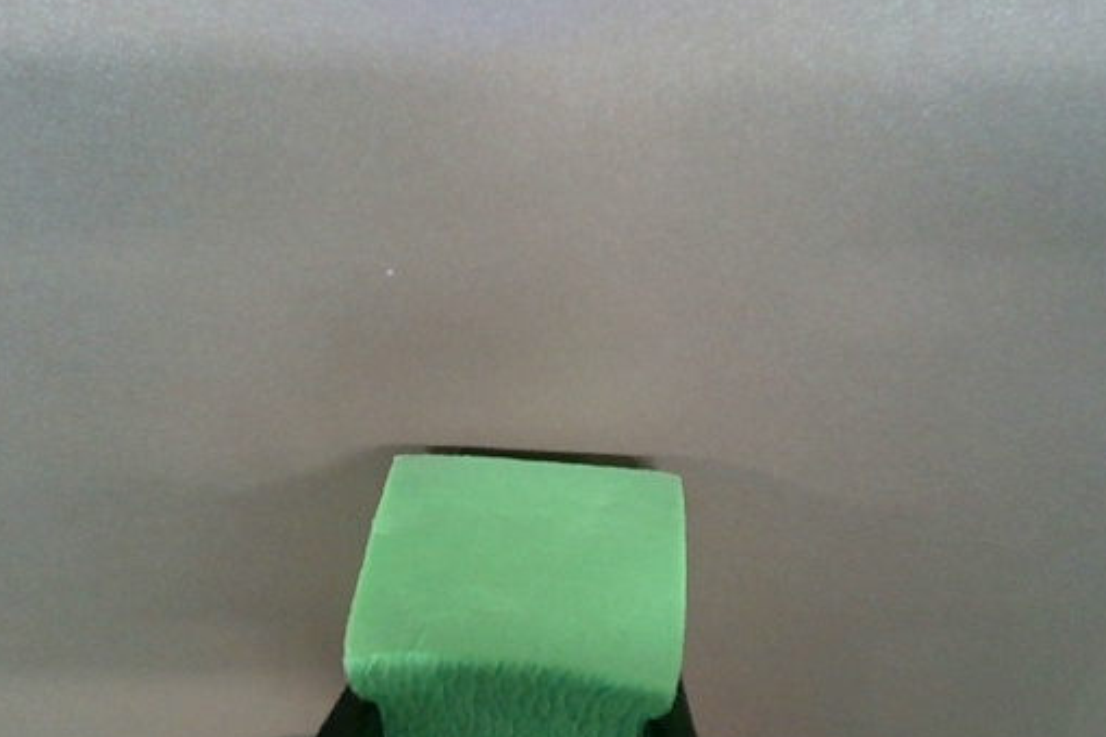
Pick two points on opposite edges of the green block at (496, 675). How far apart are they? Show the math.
Actual size ≈ 5.2 cm
Edges: (346, 662), (675, 691)
Apparent size = √((675 − 346)² + (691 − 662)²) = 330 px
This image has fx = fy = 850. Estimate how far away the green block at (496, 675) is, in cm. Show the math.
Depth = focal length × actual size / apparent size = 850 × 5.2 / 330 = 13.4 cm
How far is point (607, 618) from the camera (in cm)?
13.6
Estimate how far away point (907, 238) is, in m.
0.164
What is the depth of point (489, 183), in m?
0.161
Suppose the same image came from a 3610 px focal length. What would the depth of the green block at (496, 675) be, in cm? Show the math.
Depth = focal length × actual size / apparent size = 3610 × 5.2 / 330 = 56.9 cm
